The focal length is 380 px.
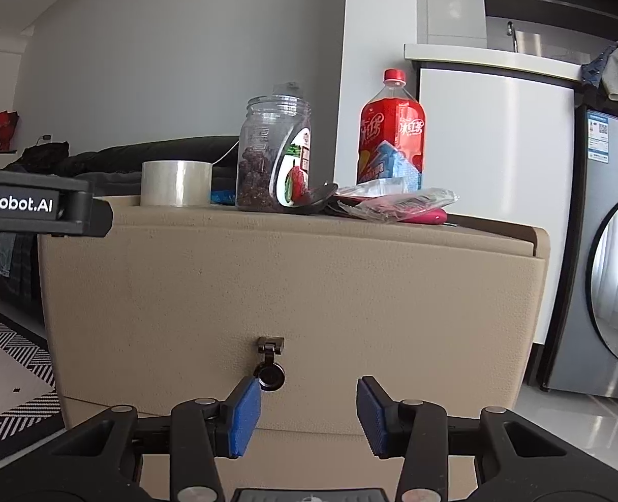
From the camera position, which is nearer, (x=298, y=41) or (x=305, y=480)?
(x=305, y=480)

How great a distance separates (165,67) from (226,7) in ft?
1.737

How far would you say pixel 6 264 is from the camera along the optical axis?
1013 millimetres

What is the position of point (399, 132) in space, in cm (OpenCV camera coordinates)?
(11.7, -15.6, 47.0)

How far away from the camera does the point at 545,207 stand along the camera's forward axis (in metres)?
0.877

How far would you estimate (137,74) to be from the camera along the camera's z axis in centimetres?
214.7

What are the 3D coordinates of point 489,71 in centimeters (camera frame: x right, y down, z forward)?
(50.0, -52.0, 89.5)

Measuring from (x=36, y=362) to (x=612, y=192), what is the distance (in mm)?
1630

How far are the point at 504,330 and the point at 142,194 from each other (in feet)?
1.369

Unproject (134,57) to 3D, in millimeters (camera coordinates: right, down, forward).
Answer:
(-1162, -1357, 2145)

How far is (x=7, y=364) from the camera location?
2.573ft

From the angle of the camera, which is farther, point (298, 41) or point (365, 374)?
point (298, 41)

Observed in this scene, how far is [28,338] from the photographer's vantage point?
3.195ft

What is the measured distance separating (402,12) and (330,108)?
2.215ft

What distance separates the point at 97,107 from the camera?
2.342m

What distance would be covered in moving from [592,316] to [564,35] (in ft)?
4.253

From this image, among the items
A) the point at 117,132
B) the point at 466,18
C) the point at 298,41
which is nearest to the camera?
the point at 466,18

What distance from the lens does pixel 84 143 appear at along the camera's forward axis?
2441mm

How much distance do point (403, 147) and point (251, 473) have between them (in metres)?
0.415

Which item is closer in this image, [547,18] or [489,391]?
[489,391]

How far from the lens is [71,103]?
249.6 centimetres

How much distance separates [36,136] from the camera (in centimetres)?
280.7

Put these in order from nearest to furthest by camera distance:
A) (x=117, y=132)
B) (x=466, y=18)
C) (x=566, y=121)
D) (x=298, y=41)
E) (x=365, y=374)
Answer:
(x=365, y=374), (x=566, y=121), (x=466, y=18), (x=298, y=41), (x=117, y=132)
